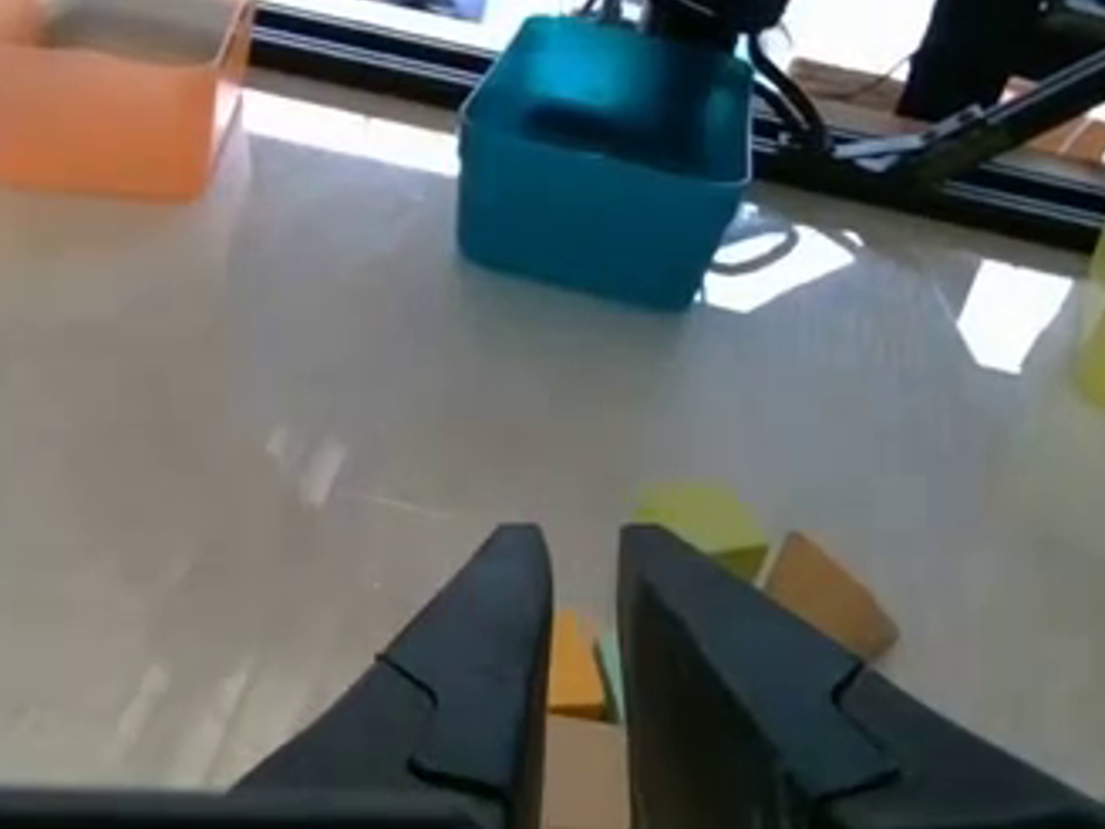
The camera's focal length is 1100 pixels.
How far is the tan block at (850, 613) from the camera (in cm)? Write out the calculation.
Actual size ≈ 3.8 cm
Opposite edges: (778, 559), (891, 644)
Size in pixels = √((891 − 778)² + (644 − 559)²) = 141 px
Distance from the camera = focal length × actual size / size in pixels = 1100 × 3.8 / 141 = 29.6 cm
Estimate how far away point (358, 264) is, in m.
0.481
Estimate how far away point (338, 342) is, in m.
0.432
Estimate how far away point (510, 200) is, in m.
0.462
